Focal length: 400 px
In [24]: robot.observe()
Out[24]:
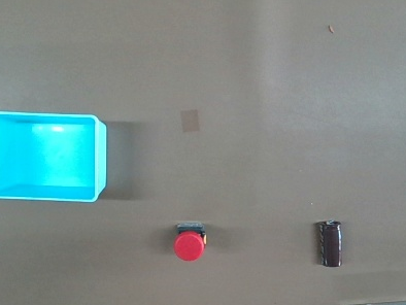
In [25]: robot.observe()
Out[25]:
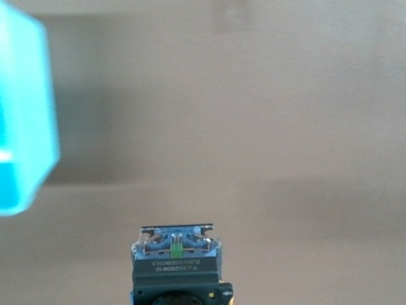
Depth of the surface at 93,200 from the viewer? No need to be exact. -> roughly 0.28 m
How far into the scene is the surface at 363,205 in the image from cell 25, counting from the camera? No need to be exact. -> roughly 0.29 m
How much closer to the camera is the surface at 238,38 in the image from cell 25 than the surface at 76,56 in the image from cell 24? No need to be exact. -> 0.31 m
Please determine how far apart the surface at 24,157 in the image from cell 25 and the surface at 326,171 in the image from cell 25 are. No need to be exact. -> roughly 0.19 m
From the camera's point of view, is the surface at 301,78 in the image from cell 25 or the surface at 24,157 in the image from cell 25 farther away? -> the surface at 301,78 in the image from cell 25
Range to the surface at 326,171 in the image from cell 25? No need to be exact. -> roughly 0.28 m
